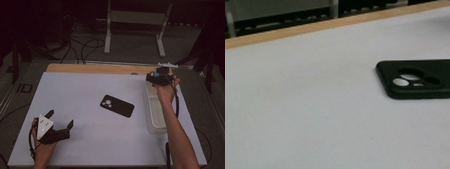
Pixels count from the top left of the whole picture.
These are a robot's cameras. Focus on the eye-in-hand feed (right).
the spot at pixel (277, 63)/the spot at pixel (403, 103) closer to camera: The spot at pixel (403, 103)
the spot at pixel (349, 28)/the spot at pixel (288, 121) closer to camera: The spot at pixel (288, 121)
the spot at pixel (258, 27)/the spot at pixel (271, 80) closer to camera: The spot at pixel (271, 80)
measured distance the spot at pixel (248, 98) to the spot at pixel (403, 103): 172 millimetres
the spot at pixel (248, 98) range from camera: 289 millimetres
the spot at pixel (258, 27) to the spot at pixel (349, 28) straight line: 1860 millimetres
